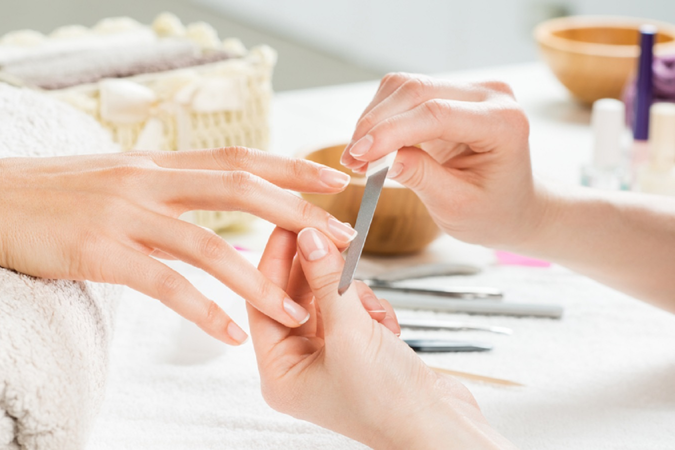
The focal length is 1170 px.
Q1. Looking at this photo, what's the depth of the manicure tool @ <473, 306>?
A1. 74.0cm

Q2. The wooden bowl @ <389, 211> or the metal nail file @ <365, 217>, farther from camera?
A2. the wooden bowl

Q3. Can you estimate how far the manicure tool @ <473, 306> is from the wooden bowl @ <389, 211>?
A3. 8.9cm

Q4. checking depth order, the point at <597, 297> or the small glass bottle @ <609, 148> nearer the camera?
A4. the point at <597, 297>

Q5. What is the depth value of the wicker basket?
A5. 81.4cm

Q6. From this vantage point, how far off is the point at <184, 183>?
A6. 59.3cm

Q7. For the log: distance between the wicker basket @ <153, 94> and the small glass bottle @ <609, 148>?
A7. 35.9cm

